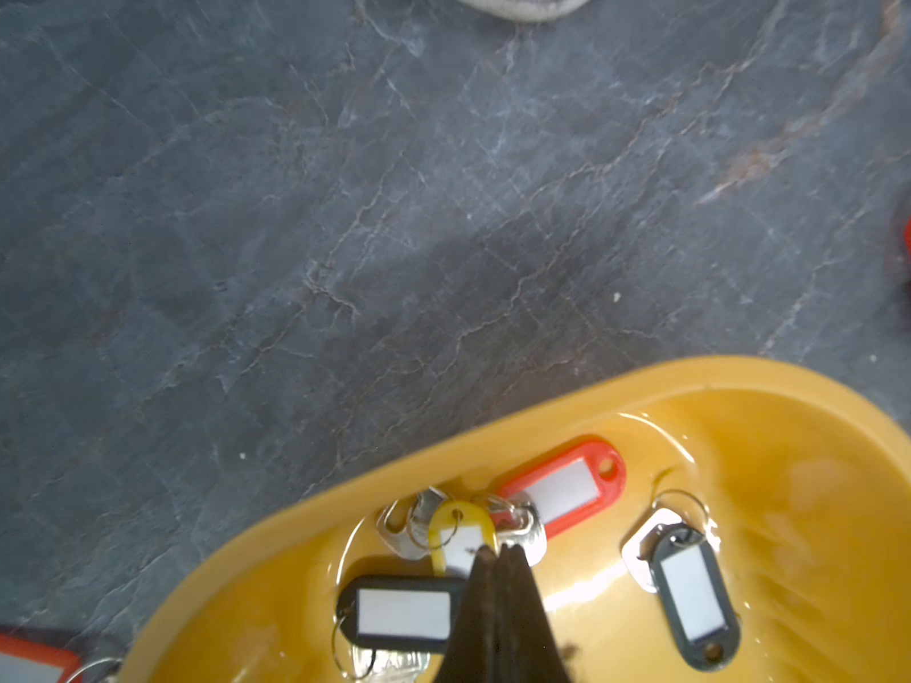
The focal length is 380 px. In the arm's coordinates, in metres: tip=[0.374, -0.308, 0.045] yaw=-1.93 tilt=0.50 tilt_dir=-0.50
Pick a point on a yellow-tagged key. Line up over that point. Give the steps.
Yellow-tagged key: pixel (462, 525)
Going straight down, the gripper lands at: (491, 514)
Offset right in the image ≈ -0.010 m
Offset up in the image ≈ -0.003 m
Image right, in the arm's axes = (cos(yaw), sin(yaw)) = (cos(-1.93), sin(-1.93)) = (-0.352, -0.936)
Image up, in the arm's axes = (-sin(yaw), cos(yaw)) = (0.936, -0.352)
Move = offset right × image right + offset up × image up = -0.010 × (-0.352, -0.936) + (-0.003) × (0.936, -0.352) = (0.001, 0.010) m
Target = tip + move = (0.374, -0.308) + (0.001, 0.010) = (0.375, -0.298) m
Length of the move = √(0.001² + 0.010²) = 0.010 m
Lined up before moving (within 0.02 m)? 0.010 < 0.02, so yes
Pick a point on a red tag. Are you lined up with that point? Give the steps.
Red tag: pixel (575, 485)
Going straight down, the gripper lands at: (491, 514)
Offset right in the image ≈ 0.028 m
Offset up in the image ≈ 0.007 m
Image right, in the arm's axes = (cos(yaw), sin(yaw)) = (cos(-1.93), sin(-1.93)) = (-0.352, -0.936)
Image up, in the arm's axes = (-sin(yaw), cos(yaw)) = (0.936, -0.352)
Move = offset right × image right + offset up × image up = 0.028 × (-0.352, -0.936) + 0.007 × (0.936, -0.352) = (-0.003, -0.029) m
Target = tip + move = (0.374, -0.308) + (-0.003, -0.029) = (0.371, -0.337) m
Length of the move = √((-0.003)² + (-0.029)²) = 0.029 m
Lined up (within 0.02 m)? 0.029 ≥ 0.02, so no
